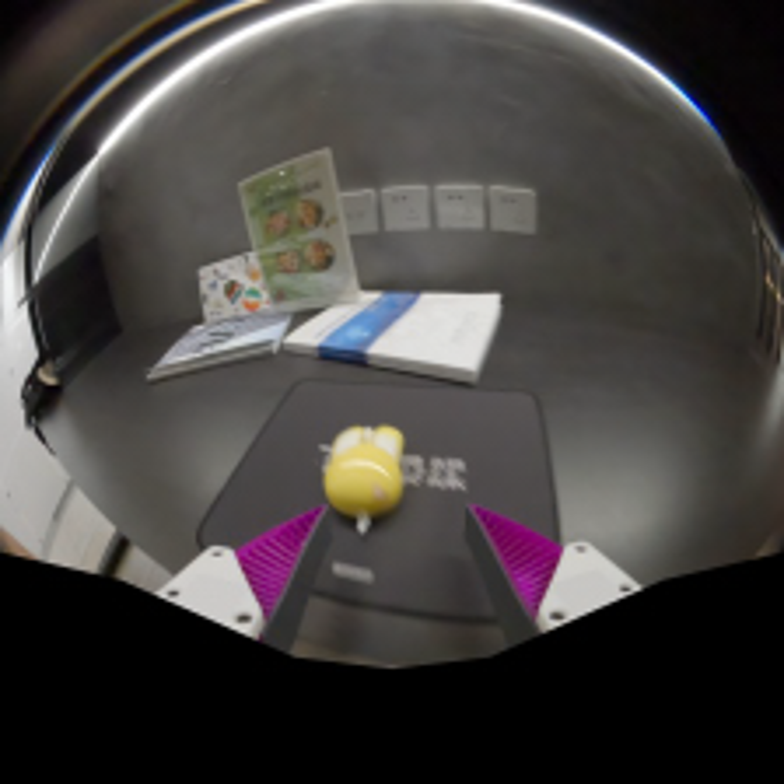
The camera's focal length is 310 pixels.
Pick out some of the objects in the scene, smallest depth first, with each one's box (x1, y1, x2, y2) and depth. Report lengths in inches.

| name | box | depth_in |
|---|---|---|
| yellow plush toy | [326, 427, 402, 536] | 8.5 |
| black mouse pad | [200, 382, 560, 620] | 11.1 |
| white book | [284, 294, 500, 385] | 16.3 |
| white wall socket | [490, 186, 536, 234] | 18.5 |
| white wall socket | [434, 186, 486, 231] | 19.4 |
| white wall socket | [382, 186, 430, 231] | 20.2 |
| white wall socket | [343, 189, 378, 234] | 20.8 |
| white book | [147, 315, 290, 382] | 21.1 |
| white patterned card | [200, 252, 270, 322] | 25.1 |

